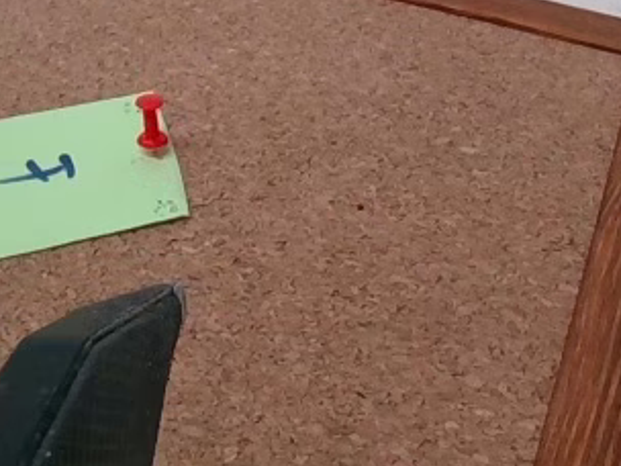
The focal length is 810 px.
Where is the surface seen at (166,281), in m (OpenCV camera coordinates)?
(-0.031, 0.011, 0.181)

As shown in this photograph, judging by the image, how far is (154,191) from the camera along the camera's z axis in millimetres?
199

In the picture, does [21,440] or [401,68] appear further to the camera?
[401,68]

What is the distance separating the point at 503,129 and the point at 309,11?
79 mm

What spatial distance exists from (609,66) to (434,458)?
144mm

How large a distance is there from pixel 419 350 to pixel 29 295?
0.278 feet

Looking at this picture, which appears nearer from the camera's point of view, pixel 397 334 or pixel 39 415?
pixel 39 415

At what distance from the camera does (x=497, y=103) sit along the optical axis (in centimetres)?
22.3

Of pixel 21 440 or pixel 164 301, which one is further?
pixel 164 301

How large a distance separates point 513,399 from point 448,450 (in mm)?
18

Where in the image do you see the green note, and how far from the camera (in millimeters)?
(17,189), 201 millimeters

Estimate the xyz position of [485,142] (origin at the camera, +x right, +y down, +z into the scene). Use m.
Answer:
(0.047, -0.024, 0.212)

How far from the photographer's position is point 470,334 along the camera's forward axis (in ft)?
0.556

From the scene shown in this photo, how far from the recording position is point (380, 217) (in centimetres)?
19.3

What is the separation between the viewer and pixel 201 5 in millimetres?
258

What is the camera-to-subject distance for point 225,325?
17.2cm

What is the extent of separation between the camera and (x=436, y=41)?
0.802ft

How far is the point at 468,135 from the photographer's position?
214 millimetres
